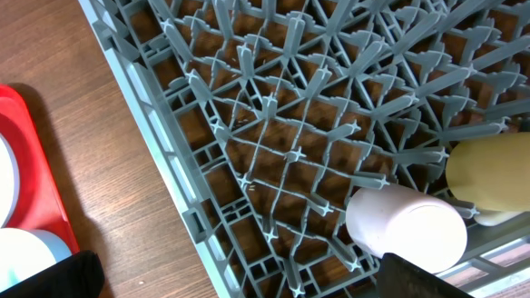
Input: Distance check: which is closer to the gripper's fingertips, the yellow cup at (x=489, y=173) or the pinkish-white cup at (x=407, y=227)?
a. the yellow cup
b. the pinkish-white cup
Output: b
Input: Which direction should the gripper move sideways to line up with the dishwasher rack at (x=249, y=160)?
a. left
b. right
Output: b
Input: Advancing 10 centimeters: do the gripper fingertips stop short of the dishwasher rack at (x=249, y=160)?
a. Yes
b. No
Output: a
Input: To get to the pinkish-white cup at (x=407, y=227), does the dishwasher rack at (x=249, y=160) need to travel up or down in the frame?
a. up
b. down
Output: b
